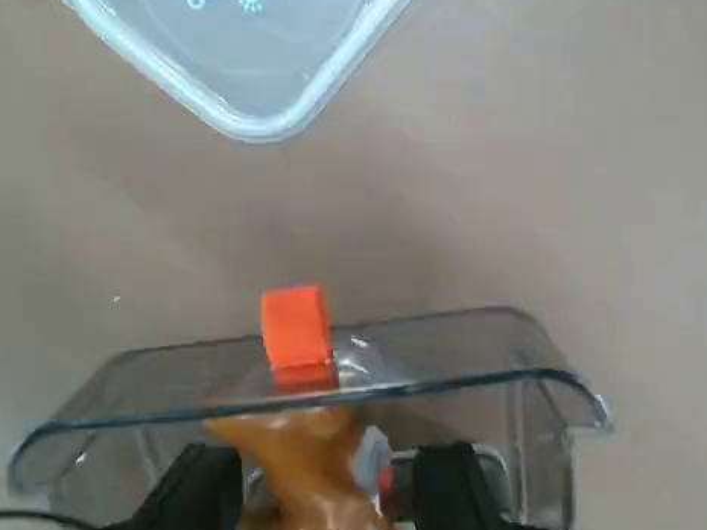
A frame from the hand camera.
* **depth at the spot at [695, 34]:** 23 centimeters
* **the spot at [598, 231] distance from lens:** 25 centimeters
* **sensor-to-spot at [339, 271] distance:** 26 centimeters
* **the spot at [691, 123] range from camera:** 24 centimeters
* **depth to the spot at [113, 363]:** 28 centimeters
* **depth reading for the spot at [563, 131]:** 24 centimeters
* **the spot at [504, 290] depth (from camera):** 26 centimeters
